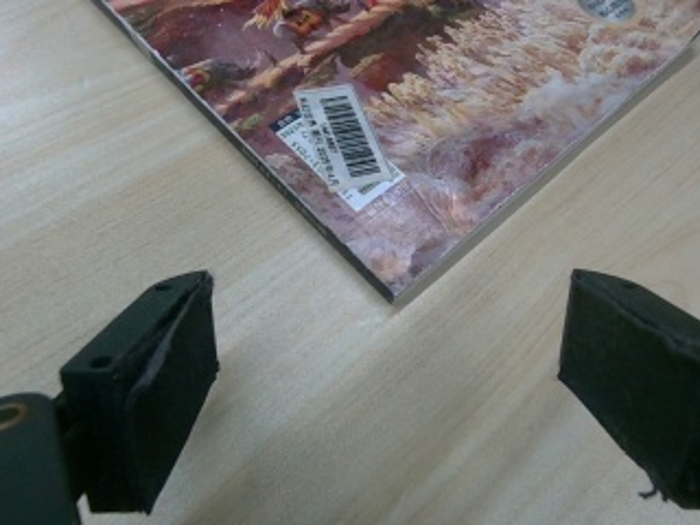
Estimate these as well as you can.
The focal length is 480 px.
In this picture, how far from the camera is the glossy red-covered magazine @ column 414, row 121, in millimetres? 149 millimetres
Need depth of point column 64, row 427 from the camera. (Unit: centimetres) 6.2 centimetres
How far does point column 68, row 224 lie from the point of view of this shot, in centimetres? 12.7 centimetres
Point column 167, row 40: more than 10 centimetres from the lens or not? yes
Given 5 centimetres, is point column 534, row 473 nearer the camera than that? no
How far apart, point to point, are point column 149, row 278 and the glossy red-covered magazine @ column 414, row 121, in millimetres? 91 millimetres
